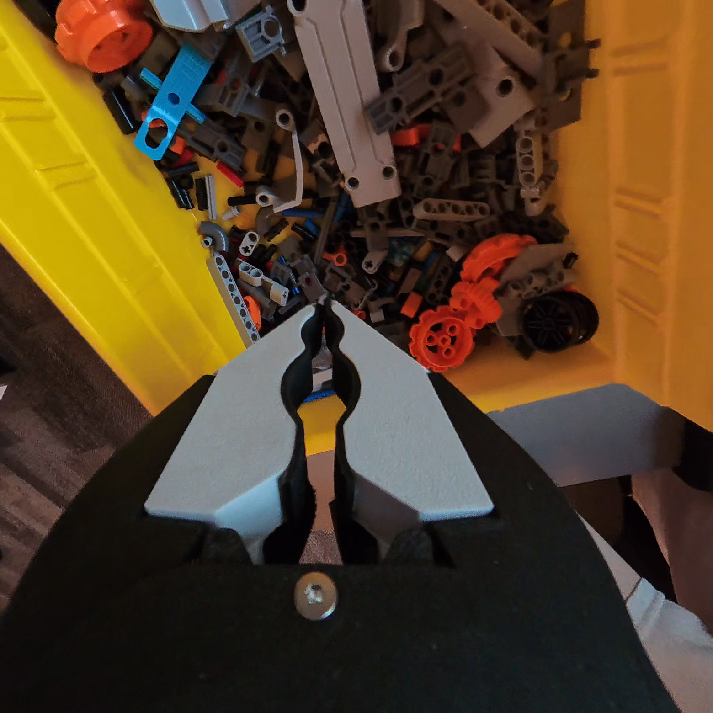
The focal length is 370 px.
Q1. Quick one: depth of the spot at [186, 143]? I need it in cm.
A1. Approximately 16.6 cm.

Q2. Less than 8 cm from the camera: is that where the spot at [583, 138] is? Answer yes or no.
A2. No.

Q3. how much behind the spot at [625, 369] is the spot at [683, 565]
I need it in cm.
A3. Approximately 15.2 cm.

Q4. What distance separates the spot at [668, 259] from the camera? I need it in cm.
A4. Approximately 14.2 cm.

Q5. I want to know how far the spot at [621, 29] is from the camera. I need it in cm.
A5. Approximately 11.8 cm.

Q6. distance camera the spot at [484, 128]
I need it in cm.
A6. Approximately 14.7 cm.

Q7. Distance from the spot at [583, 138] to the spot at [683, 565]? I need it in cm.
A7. Approximately 37.8 cm.

